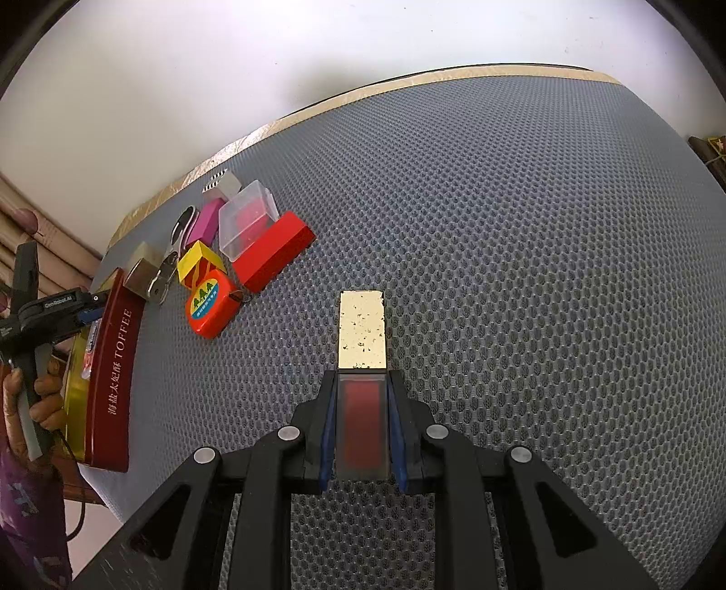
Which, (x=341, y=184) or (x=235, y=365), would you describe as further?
(x=341, y=184)

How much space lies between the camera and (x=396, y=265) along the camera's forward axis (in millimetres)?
151

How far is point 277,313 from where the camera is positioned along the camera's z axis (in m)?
0.17

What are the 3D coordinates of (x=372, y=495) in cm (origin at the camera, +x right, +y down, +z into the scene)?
(0.5, 8.3, 10.4)

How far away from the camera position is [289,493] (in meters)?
0.06

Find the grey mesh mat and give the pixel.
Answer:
[522, 272]

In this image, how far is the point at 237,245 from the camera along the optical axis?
0.19m

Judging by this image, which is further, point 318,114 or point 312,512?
point 318,114

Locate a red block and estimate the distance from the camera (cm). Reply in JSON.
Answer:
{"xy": [272, 252], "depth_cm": 17.0}

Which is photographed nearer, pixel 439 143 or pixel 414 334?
pixel 414 334

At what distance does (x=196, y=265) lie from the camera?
17.9 cm

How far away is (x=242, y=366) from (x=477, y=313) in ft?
0.46

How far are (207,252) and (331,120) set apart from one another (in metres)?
0.21

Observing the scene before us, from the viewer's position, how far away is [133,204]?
1.630ft

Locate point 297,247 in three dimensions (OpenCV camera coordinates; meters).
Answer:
(-0.041, -0.041, 0.178)

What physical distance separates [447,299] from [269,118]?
0.44 meters

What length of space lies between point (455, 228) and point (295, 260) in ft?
0.34

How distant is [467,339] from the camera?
121 mm

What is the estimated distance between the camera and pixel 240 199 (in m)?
0.21
